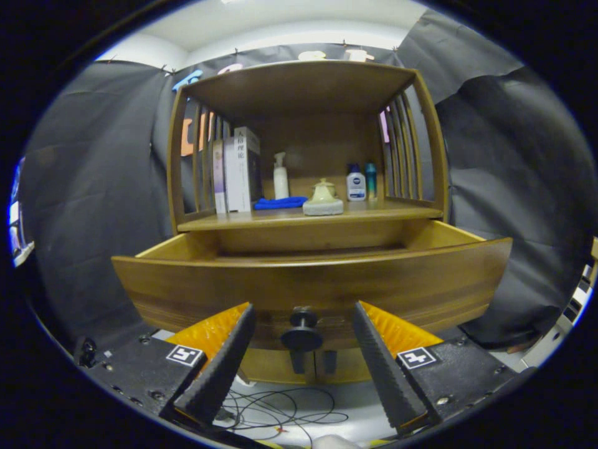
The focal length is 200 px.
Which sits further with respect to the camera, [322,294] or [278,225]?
[278,225]

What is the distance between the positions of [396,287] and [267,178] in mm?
615

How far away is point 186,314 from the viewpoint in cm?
16.7

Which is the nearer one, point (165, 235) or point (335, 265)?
point (335, 265)

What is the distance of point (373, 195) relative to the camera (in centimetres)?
64.2

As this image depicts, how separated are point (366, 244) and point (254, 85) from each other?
53.1 centimetres

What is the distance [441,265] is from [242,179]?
503 mm

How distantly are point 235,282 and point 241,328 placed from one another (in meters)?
0.055

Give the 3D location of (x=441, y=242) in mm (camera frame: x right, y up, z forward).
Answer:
(238, -33, 272)

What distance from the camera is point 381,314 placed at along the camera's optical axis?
11.7 cm

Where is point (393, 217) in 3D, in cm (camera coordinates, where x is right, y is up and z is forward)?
(16.2, 1.3, 31.9)

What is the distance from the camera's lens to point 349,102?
0.501 metres

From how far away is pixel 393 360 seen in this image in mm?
62

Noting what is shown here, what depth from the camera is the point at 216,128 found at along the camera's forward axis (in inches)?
20.63

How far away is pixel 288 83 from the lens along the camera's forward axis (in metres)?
0.389

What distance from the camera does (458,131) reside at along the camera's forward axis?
2.099 ft

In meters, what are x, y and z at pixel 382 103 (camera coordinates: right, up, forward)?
(0.259, 0.445, 0.484)

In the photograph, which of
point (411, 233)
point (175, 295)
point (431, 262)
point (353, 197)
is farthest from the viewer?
point (353, 197)

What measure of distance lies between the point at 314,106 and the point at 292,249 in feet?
1.677

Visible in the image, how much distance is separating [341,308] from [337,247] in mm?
282

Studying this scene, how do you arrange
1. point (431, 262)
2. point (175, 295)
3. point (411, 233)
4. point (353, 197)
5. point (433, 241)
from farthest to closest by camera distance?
point (353, 197) > point (411, 233) > point (433, 241) > point (175, 295) > point (431, 262)

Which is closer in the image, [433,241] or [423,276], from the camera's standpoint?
[423,276]

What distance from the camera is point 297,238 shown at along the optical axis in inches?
16.96
